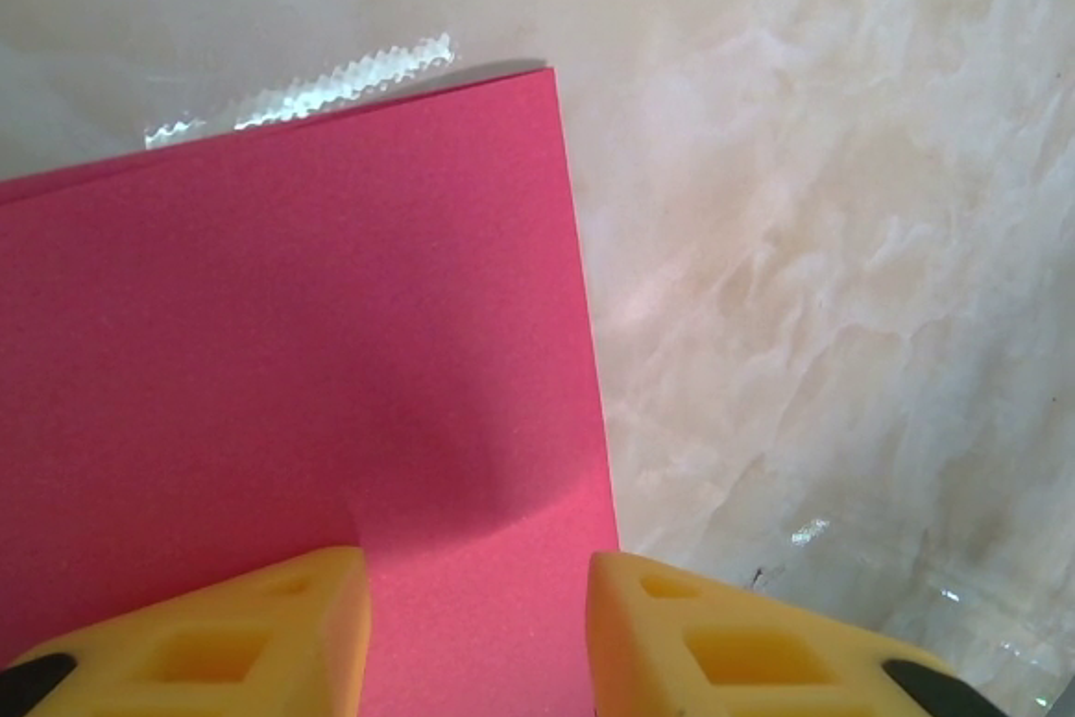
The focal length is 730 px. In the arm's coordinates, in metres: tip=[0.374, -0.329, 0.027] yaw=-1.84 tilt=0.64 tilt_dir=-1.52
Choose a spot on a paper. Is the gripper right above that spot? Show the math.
Paper: at (191, 366)
Spot straight below the gripper: (449, 559)
Gap right in the picture ≈ -0.031 m
Gap up in the picture ≈ 0.033 m
Picture right, in the arm's axes = (cos(yaw), sin(yaw)) = (cos(-1.84), sin(-1.84)) = (-0.266, -0.964)
Picture up, in the arm's axes = (-sin(yaw), cos(yaw)) = (0.964, -0.266)
Move = gap right × picture right + gap up × picture up = -0.031 × (-0.266, -0.964) + 0.033 × (0.964, -0.266) = (0.040, 0.021) m
Goal = tip + move = (0.374, -0.329) + (0.040, 0.021) = (0.414, -0.308) m
Length of the move = √(0.040² + 0.021²) = 0.045 m
Lined up (within 0.02 m)? 0.045 ≥ 0.02, so no
